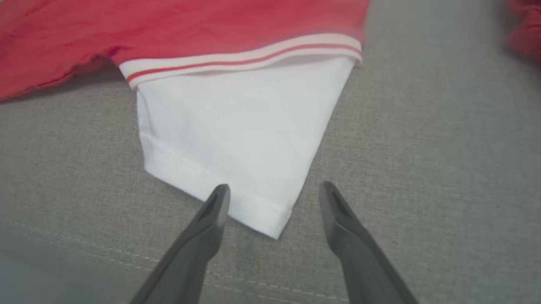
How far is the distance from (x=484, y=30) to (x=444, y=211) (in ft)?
0.489

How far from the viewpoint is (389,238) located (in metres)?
0.113

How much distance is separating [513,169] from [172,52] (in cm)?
22.4

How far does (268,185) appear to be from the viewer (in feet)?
0.412

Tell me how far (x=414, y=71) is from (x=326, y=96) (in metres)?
0.065

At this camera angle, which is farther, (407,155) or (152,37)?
(152,37)

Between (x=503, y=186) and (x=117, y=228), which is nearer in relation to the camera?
(x=503, y=186)

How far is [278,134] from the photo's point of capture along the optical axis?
0.442ft

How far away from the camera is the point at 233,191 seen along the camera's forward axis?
126mm

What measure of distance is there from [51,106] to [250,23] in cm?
17.7

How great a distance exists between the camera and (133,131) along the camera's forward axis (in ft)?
0.524

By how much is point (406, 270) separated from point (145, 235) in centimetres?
15.0

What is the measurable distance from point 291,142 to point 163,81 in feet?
0.310

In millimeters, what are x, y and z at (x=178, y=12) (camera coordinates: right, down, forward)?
(-78, -118, 196)

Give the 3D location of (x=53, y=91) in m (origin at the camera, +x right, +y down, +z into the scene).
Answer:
(-0.187, -0.053, 0.189)

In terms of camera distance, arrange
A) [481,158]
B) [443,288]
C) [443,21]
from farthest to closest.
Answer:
[443,21] → [481,158] → [443,288]

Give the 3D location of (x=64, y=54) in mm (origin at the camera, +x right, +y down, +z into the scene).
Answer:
(-177, -84, 191)

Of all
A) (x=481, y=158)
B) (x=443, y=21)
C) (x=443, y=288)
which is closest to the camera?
(x=443, y=288)

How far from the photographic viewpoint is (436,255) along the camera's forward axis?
0.106 meters

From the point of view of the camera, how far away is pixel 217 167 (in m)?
0.129

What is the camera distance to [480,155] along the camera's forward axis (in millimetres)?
123

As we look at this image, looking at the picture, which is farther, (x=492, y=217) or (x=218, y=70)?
(x=218, y=70)

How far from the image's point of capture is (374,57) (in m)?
0.161
